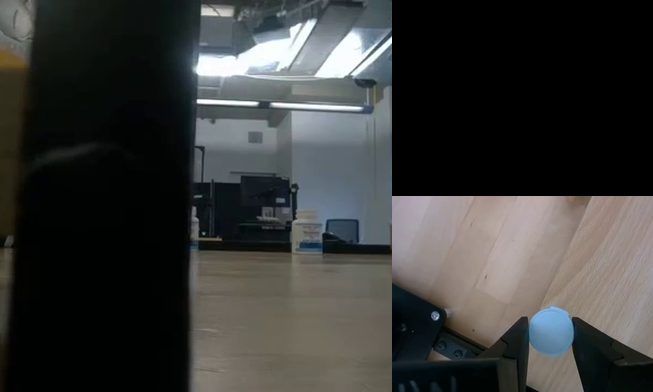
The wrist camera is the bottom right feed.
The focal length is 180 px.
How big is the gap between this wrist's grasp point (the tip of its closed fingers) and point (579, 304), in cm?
6.2

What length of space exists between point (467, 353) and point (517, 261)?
116 millimetres

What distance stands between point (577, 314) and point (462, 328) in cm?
13.8

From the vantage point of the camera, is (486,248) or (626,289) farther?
(486,248)

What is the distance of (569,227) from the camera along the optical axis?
20.3cm

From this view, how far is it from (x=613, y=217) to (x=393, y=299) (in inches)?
9.47

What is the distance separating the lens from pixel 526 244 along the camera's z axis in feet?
0.685

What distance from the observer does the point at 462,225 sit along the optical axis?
0.714ft

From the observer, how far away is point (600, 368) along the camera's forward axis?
0.206 ft

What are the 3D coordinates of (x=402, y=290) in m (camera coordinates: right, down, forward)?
(-0.131, -0.004, 0.200)

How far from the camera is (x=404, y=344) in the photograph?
0.199m

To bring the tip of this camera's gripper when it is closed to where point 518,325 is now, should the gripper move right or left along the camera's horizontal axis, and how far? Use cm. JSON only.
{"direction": "left", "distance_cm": 2.0}

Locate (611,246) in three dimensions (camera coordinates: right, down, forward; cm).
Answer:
(8.2, -4.3, 15.5)

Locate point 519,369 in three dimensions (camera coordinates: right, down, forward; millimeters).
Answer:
(-1, 30, 70)

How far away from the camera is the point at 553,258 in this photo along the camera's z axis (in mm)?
205

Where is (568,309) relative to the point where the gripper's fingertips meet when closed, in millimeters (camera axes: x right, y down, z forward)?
(25, -6, 51)

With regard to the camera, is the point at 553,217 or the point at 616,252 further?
the point at 553,217

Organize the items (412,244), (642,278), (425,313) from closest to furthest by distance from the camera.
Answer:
(642,278)
(425,313)
(412,244)

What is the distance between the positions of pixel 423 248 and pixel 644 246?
0.794 feet

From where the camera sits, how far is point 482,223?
21.5 centimetres

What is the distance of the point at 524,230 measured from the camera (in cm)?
20.9

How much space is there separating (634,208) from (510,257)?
134 mm

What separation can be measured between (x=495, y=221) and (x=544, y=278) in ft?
0.298

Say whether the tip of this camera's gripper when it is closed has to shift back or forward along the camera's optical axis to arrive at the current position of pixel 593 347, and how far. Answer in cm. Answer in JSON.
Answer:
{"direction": "back", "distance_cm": 4.1}

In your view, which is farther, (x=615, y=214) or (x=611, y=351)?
(x=615, y=214)

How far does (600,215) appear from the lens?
0.156 m

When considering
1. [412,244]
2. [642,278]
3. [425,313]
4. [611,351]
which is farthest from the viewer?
[412,244]
